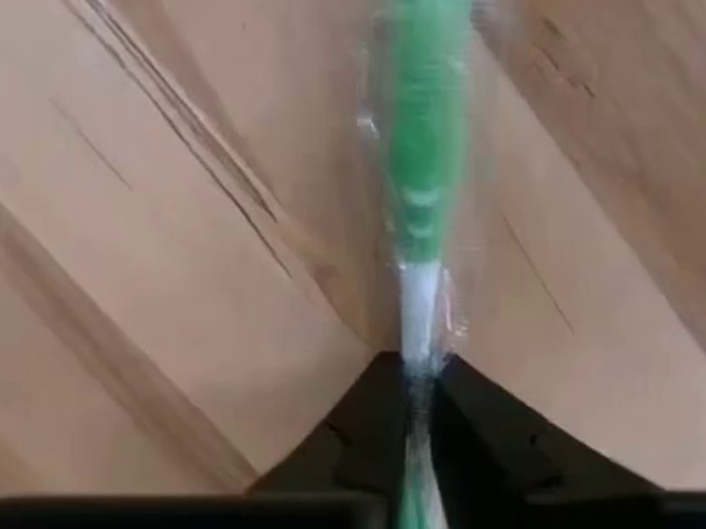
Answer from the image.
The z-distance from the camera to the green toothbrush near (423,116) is 0.088 m.
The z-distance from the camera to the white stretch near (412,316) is 0.097 m.
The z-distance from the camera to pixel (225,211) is 0.097 m.
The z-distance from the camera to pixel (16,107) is 0.097 m.
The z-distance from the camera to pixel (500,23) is 0.082 m.
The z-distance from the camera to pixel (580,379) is 0.096 m.
